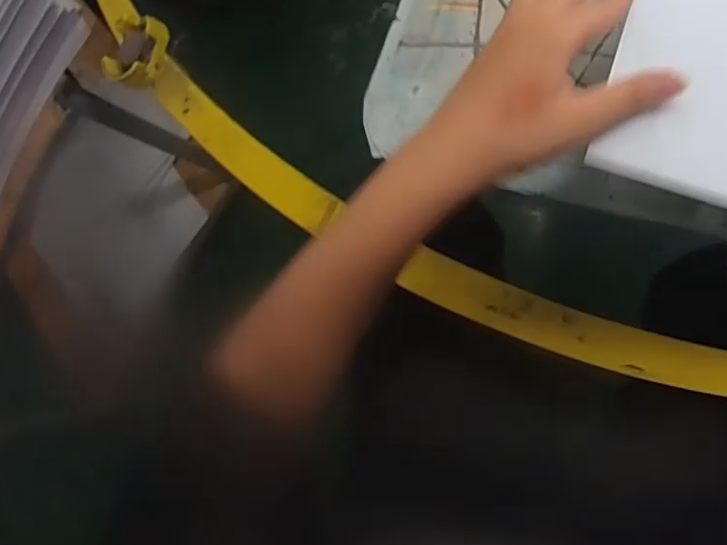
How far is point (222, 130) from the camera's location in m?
0.583

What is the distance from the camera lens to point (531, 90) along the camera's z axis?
0.240 meters

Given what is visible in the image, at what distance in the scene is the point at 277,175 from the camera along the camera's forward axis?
548 mm

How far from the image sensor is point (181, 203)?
122.0cm

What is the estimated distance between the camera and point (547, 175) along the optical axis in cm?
33.2

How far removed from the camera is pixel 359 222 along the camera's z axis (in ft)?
0.926

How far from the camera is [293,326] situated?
0.296 m

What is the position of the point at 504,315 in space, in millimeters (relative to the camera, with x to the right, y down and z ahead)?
(115, 35, 477)

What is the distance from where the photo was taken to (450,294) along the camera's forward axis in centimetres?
49.4

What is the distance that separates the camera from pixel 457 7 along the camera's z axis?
359mm
